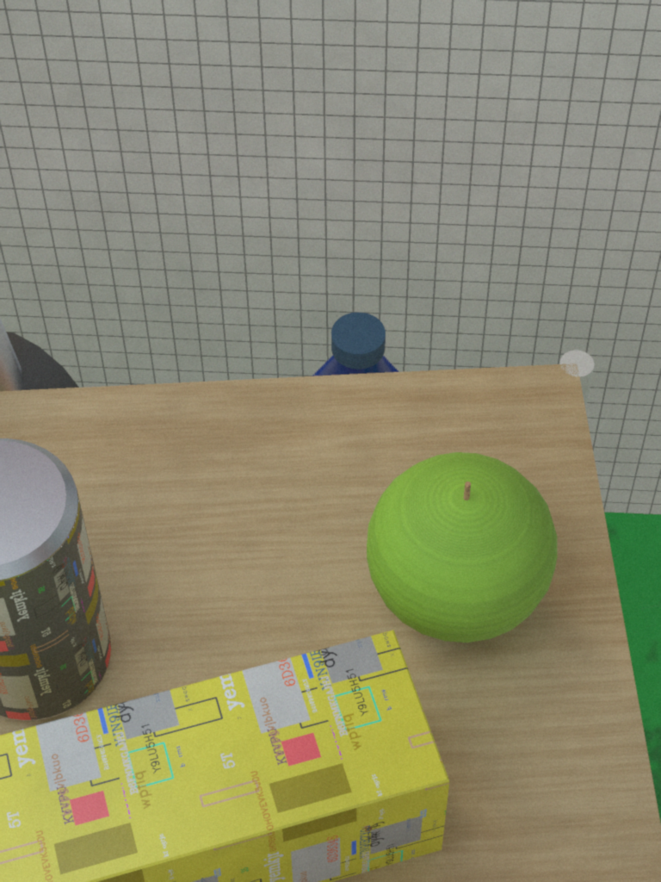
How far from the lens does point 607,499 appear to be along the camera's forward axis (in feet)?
5.50

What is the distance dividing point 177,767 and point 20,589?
9.0 cm

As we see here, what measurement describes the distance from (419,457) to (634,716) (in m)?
0.16

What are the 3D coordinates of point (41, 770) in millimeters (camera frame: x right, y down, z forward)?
(-109, 124, 640)

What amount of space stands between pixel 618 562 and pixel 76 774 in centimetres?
54.1

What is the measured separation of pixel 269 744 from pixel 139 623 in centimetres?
13.0

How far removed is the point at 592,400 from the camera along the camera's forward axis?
1.55m

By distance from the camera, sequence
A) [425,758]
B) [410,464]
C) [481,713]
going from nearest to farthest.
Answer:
[425,758], [481,713], [410,464]

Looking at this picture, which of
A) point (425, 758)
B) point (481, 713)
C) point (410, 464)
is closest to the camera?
point (425, 758)

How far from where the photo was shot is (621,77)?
1.24 meters

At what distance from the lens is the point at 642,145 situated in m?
1.29

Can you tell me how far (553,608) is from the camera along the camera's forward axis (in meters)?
0.76

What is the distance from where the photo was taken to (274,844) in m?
0.64

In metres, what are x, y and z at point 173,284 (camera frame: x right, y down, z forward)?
(-0.135, -0.134, 1.452)

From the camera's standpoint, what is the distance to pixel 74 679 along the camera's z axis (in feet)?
2.33

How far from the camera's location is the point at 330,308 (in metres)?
1.47

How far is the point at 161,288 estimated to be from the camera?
1.46 metres

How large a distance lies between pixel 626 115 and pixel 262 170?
0.933 ft

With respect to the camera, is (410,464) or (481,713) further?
(410,464)

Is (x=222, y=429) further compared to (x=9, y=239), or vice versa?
(x=9, y=239)

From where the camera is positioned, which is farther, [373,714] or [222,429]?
[222,429]

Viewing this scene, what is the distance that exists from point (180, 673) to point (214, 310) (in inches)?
30.28

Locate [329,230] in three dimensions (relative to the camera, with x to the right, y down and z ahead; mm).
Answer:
(-1, -172, 1386)
